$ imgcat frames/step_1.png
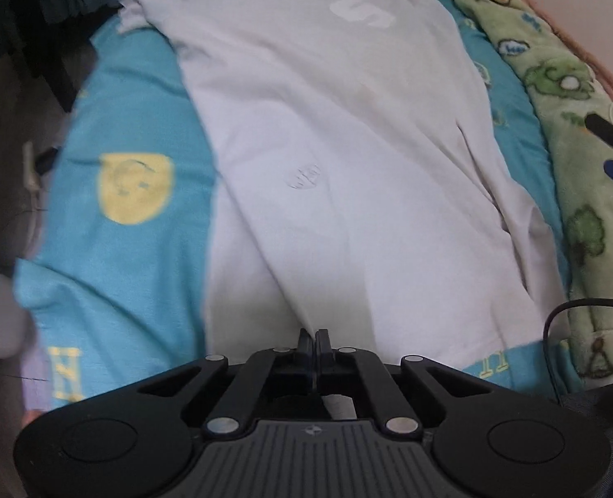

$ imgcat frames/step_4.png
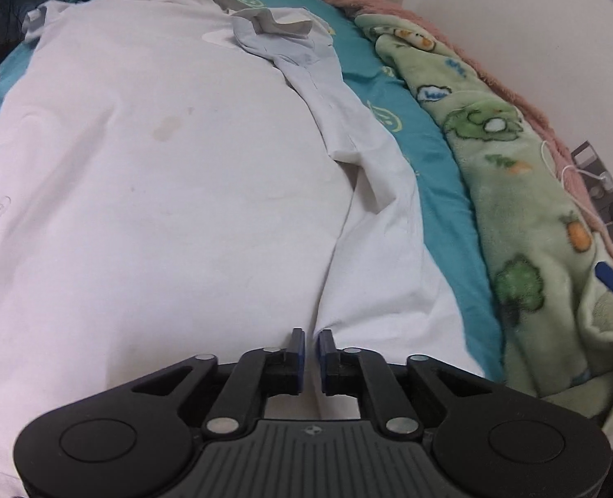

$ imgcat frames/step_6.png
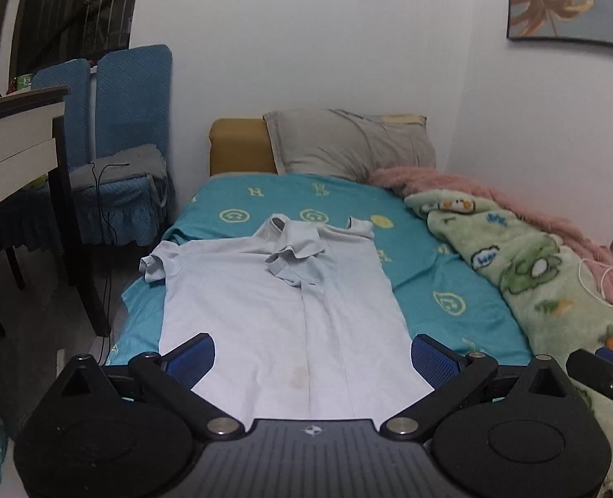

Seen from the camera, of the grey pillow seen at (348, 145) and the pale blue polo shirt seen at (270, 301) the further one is the grey pillow.
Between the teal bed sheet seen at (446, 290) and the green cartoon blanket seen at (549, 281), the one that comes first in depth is the green cartoon blanket.
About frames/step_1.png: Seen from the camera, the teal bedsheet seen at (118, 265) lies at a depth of 22 cm.
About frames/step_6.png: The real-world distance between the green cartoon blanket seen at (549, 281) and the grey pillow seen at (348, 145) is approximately 83 cm.
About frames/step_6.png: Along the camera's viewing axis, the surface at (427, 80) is 120 cm out.
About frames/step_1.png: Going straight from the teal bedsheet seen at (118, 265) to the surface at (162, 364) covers 9 cm.
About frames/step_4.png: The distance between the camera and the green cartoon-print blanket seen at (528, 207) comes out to 33 cm.
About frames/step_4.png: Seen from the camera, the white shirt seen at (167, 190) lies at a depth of 19 cm.
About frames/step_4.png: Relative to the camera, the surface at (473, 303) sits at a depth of 32 cm.
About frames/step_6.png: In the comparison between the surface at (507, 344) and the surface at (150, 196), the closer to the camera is the surface at (507, 344).
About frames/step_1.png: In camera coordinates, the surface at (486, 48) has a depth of 48 cm.
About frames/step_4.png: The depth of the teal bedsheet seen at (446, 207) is 40 cm.
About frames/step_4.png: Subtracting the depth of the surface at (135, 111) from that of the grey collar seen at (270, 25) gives 12 cm.
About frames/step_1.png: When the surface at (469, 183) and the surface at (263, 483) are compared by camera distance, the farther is the surface at (469, 183).
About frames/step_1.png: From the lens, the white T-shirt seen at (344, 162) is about 27 cm away.
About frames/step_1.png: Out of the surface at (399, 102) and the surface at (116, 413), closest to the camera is the surface at (116, 413).
